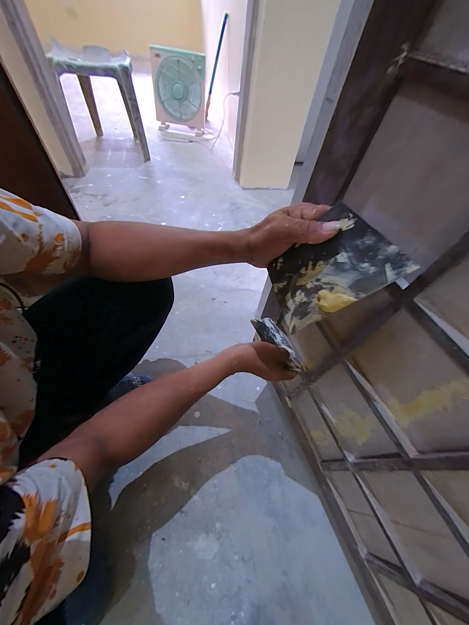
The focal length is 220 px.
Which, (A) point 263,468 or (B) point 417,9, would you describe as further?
(A) point 263,468

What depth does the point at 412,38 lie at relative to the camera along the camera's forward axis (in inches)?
7.04

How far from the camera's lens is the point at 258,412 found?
2.040 feet

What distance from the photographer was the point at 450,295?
8.09 inches

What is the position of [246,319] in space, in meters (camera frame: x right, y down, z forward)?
(0.041, 0.025, 0.789)

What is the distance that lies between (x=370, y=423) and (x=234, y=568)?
412mm

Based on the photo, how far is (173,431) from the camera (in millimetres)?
575

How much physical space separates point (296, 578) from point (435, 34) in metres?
0.785

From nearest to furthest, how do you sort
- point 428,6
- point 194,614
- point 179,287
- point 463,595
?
1. point 428,6
2. point 463,595
3. point 194,614
4. point 179,287

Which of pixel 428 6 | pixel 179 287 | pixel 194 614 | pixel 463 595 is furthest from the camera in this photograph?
pixel 179 287

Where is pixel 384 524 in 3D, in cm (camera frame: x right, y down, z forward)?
(22.5, 31.9, 33.7)

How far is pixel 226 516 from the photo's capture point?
0.488 meters

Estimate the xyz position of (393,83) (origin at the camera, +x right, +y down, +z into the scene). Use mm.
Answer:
(141, -203, 200)

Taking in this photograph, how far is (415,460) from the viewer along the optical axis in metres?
0.265

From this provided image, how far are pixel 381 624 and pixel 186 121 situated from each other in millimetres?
2257

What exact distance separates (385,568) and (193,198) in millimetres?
1385

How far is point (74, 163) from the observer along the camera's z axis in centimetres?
113.0

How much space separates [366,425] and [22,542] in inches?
15.96

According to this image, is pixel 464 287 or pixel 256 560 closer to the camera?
pixel 464 287

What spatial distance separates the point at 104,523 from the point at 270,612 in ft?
1.168

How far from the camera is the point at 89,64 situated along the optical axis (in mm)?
985

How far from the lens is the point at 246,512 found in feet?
1.621

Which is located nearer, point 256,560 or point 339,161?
point 339,161
